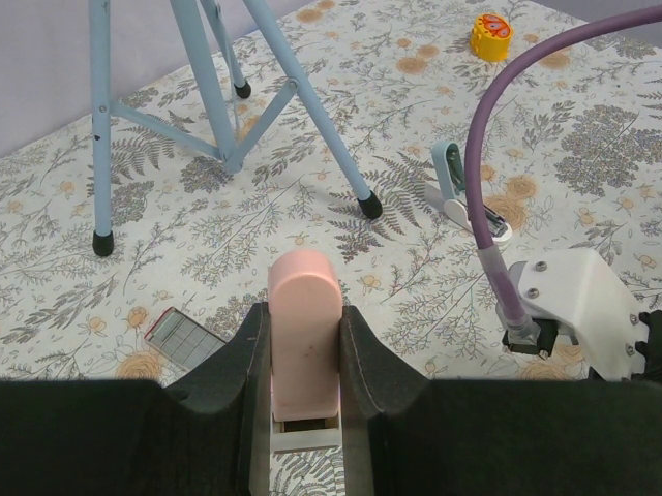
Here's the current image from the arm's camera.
Prompt: Which sits further from the lens, point (82, 369) or point (609, 90)?
Response: Point (609, 90)

Prompt: Which sits further from the lens, point (480, 38) or point (102, 288)?
Response: Point (480, 38)

Prompt: Which sits further from the lens, point (205, 349) or point (544, 96)?
Response: Point (544, 96)

Prompt: What's the camera's distance to point (490, 51)?
Response: 58.2 cm

Prompt: Find the real distance, not the image one, between point (480, 38) and point (205, 349).
Response: 51.4 cm

